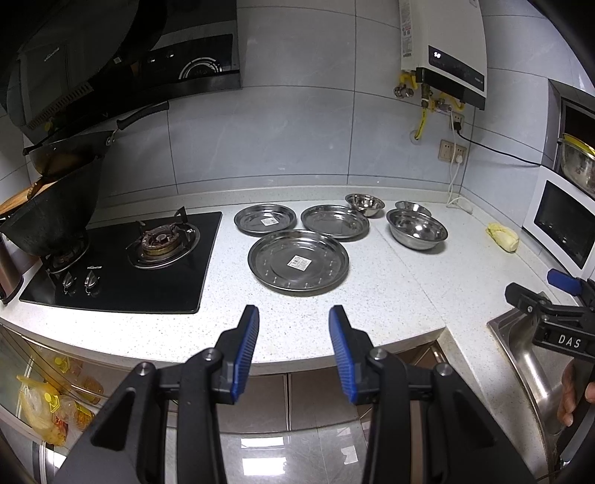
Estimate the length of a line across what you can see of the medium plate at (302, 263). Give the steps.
Real size ≈ 20.8 cm
Opposite edges: (248, 254), (348, 269)
Size in the image = sqrt((348 - 248)^2 + (269 - 254)^2) = 101 px
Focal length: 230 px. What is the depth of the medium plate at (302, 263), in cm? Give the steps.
Depth = focal length * real size / size in the image = 230 * 20.8 / 101 = 47.4 cm
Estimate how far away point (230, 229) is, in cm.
60.2
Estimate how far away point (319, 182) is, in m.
0.75
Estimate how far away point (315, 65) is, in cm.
51.9
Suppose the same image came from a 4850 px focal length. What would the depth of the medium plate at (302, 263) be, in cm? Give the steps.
Depth = focal length * real size / size in the image = 4850 * 20.8 / 101 = 998.8 cm
